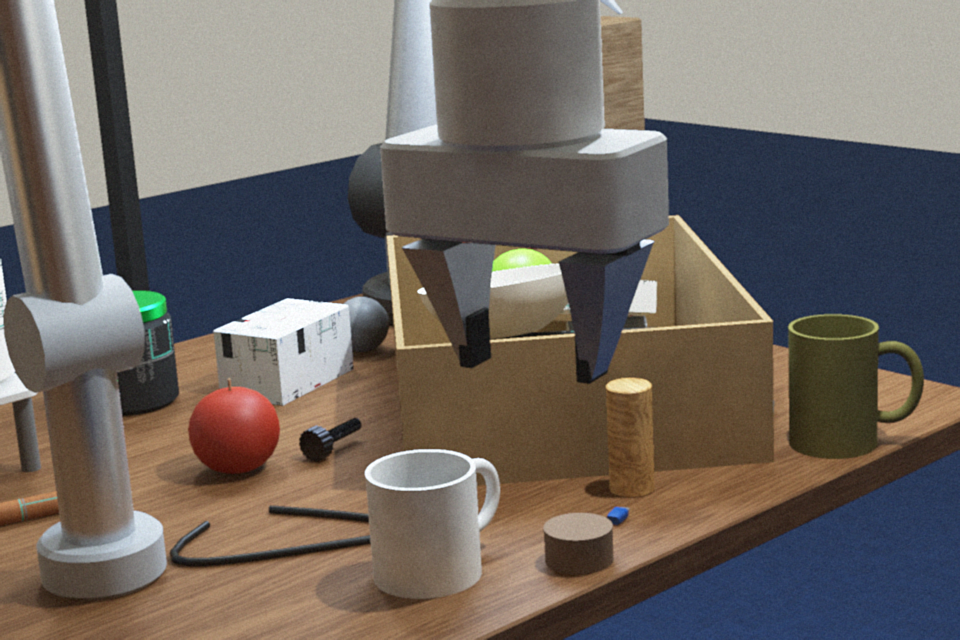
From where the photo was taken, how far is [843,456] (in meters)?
1.351

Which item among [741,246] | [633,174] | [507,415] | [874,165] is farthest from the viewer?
[874,165]

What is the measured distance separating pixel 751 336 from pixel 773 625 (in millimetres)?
1395

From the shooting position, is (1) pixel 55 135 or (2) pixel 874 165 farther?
(2) pixel 874 165

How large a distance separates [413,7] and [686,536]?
2.488 feet

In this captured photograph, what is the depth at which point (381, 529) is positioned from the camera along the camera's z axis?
3.749 feet

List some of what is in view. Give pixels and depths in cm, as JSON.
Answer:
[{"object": "plug", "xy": [618, 515], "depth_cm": 124.6}, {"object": "bolt", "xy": [323, 440], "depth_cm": 140.2}]

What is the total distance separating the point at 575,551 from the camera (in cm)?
116.2

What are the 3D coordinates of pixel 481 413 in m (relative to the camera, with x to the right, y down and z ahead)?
(0.001, 0.075, 1.323)

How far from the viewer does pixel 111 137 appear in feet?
9.218

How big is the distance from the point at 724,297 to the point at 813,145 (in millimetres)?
5197

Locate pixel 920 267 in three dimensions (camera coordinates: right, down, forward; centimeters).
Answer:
(123.6, -14.7, 464.9)

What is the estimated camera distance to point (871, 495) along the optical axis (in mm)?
3095

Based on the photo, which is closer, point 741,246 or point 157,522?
point 157,522

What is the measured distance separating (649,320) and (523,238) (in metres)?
1.038

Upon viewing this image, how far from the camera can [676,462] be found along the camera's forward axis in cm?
134.7

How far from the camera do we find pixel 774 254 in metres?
4.883

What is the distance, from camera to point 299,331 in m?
1.572
